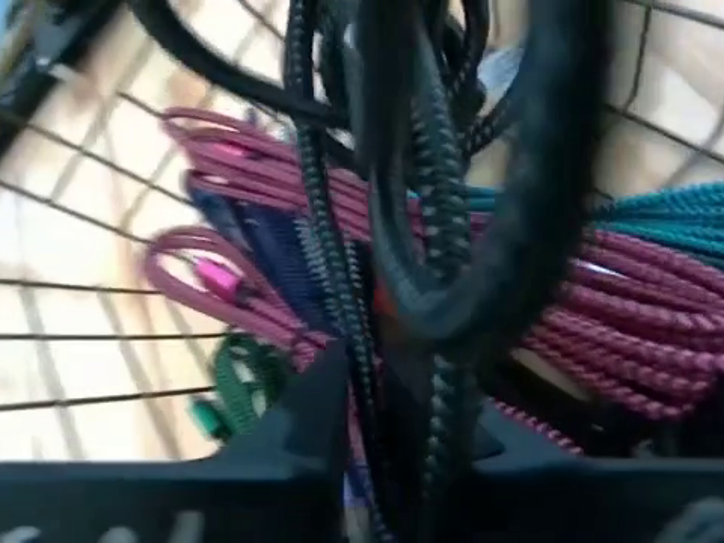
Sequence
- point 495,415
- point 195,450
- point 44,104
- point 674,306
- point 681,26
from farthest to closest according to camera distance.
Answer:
point 44,104, point 195,450, point 681,26, point 674,306, point 495,415

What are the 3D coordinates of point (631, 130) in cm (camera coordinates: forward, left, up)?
(16.9, -8.8, 4.7)

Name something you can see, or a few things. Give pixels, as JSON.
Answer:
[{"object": "black cable", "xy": [377, 180]}]

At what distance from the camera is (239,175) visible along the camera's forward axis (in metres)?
0.164

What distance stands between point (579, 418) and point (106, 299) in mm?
282

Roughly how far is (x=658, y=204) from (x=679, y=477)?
0.132 metres

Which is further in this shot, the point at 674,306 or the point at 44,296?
the point at 44,296

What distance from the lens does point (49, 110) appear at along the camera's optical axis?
1.393ft

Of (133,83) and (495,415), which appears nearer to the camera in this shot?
(495,415)

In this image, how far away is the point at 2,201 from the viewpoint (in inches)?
17.08

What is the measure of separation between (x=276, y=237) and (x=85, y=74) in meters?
0.357

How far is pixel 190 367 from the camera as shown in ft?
0.813

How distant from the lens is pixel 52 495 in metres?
0.033

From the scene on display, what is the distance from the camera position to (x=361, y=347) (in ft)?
0.309

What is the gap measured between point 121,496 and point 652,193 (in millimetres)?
161

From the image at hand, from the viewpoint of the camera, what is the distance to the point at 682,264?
130 millimetres

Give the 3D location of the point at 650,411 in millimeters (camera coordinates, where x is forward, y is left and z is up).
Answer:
(127, -72, -35)

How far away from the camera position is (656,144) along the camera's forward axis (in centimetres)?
16.4
